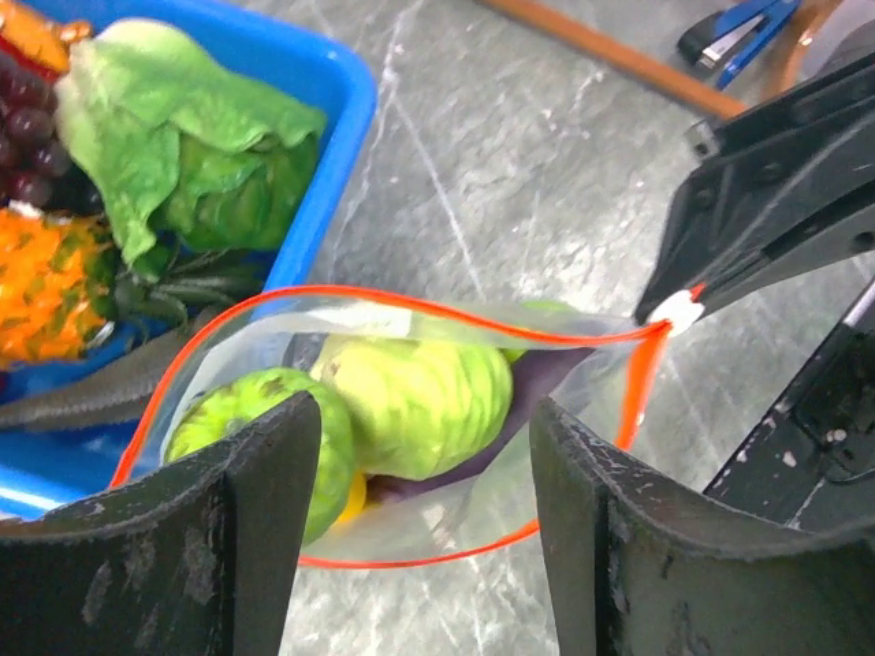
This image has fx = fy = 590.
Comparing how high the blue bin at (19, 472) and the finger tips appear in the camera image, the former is lower.
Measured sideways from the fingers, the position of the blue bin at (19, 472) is 18.7 cm to the left.
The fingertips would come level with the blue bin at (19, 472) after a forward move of 3.5 cm.
